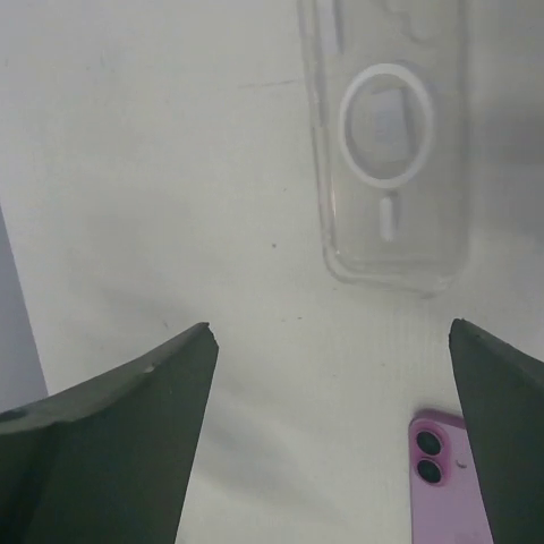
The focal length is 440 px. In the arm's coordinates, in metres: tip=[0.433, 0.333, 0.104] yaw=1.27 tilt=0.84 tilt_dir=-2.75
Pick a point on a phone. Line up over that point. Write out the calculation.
Phone: at (447, 504)
Where the gripper would land: (435, 275)
Gap right in the picture ≈ 0.015 m
Gap up in the picture ≈ -0.129 m
Picture right, in the arm's axes = (cos(yaw), sin(yaw)) = (cos(1.27), sin(1.27)) = (0.296, 0.955)
Picture up, in the arm's axes = (-sin(yaw), cos(yaw)) = (-0.955, 0.296)
Move = gap right × picture right + gap up × picture up = 0.015 × (0.296, 0.955) + (-0.129) × (-0.955, 0.296) = (0.128, -0.024) m
New position = tip + move = (0.433, 0.333) + (0.128, -0.024) = (0.561, 0.309) m
Distance to move = √(0.128² + (-0.024)²) = 0.130 m
Lined up already (within 0.02 m)? 0.130 ≥ 0.02, so no
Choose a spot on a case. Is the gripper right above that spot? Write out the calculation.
Case: at (384, 59)
Where the gripper would land: (435, 275)
Gap right in the picture ≈ -0.029 m
Gap up in the picture ≈ 0.100 m
Picture right, in the arm's axes = (cos(yaw), sin(yaw)) = (cos(1.27), sin(1.27)) = (0.296, 0.955)
Picture up, in the arm's axes = (-sin(yaw), cos(yaw)) = (-0.955, 0.296)
Move = gap right × picture right + gap up × picture up = -0.029 × (0.296, 0.955) + 0.100 × (-0.955, 0.296) = (-0.104, 0.002) m
New position = tip + move = (0.433, 0.333) + (-0.104, 0.002) = (0.329, 0.335) m
Distance to move = √((-0.104)² + 0.002²) = 0.104 m
Lined up (within 0.02 m)? 0.104 ≥ 0.02, so no
